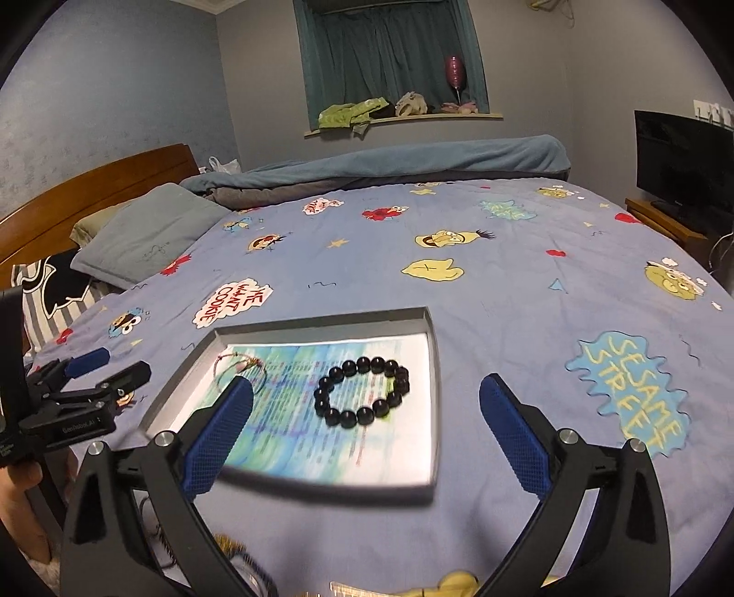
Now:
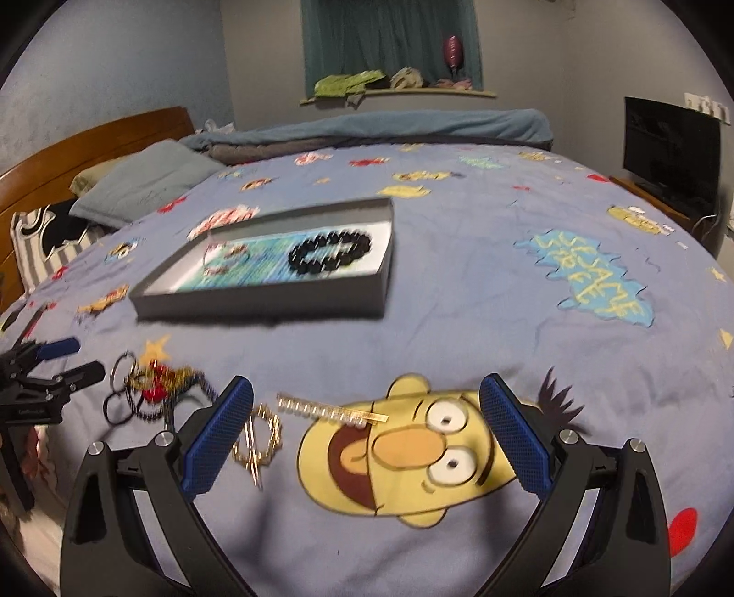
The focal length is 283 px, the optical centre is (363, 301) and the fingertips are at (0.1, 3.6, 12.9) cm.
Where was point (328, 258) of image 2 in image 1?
[363, 409]
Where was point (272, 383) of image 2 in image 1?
[323, 573]
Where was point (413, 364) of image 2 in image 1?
[464, 565]
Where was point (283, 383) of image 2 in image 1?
[335, 575]
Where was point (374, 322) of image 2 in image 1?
[424, 511]
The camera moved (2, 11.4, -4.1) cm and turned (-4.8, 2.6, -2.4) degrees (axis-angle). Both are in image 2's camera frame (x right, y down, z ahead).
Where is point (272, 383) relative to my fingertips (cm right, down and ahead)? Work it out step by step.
In image 1: (323, 573)
Lens distortion: too large to triangulate
Estimated depth ≈ 17.3 cm
Right of the camera ≈ -5.9 cm
Down from the camera ≈ 5.4 cm
Offset = (right, down, depth) - fingertips = (-5.9, 5.4, 17.3) - (0.1, 3.6, 12.9) = (-6.0, 1.8, 4.4) cm
Between the fingers? no
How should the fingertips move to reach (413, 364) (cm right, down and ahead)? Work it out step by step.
In image 1: (464, 565)
Lens distortion: too large to triangulate
Estimated depth ≈ 16.3 cm
Right of the camera = (x - centre x) · depth / focal length = (413 - 363) · 16.3 / 283 = 2.9 cm
Down from the camera = (y - centre y) · depth / focal length = (364 - 301) · 16.3 / 283 = 3.6 cm
Offset = (right, down, depth) - fingertips = (2.9, 3.6, 16.3) - (0.1, 3.6, 12.9) = (2.8, 0.0, 3.4) cm
Between the fingers? no
